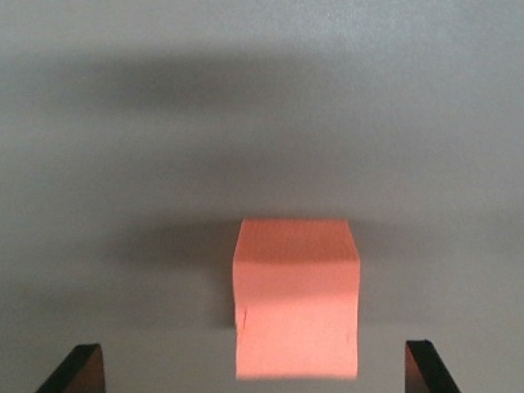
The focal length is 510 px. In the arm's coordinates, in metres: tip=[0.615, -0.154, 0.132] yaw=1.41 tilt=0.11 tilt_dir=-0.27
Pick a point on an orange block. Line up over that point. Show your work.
Orange block: pixel (295, 267)
Spot straight below the gripper: (265, 257)
Error right in the picture ≈ 0.014 m
Error up in the picture ≈ -0.003 m
Picture right, in the arm's axes = (cos(yaw), sin(yaw)) = (cos(1.41), sin(1.41)) = (0.160, 0.987)
Picture up, in the arm's axes = (-sin(yaw), cos(yaw)) = (-0.987, 0.160)
Move = error right · picture right + error up · picture up = 0.014 · (0.160, 0.987) + (-0.003) · (-0.987, 0.160) = (0.005, 0.013) m
New position = tip + move = (0.615, -0.154) + (0.005, 0.013) = (0.620, -0.141) m
Distance to move = √(0.005² + 0.013²) = 0.014 m
Already lined up (within 0.02 m)? 0.014 < 0.02, so yes
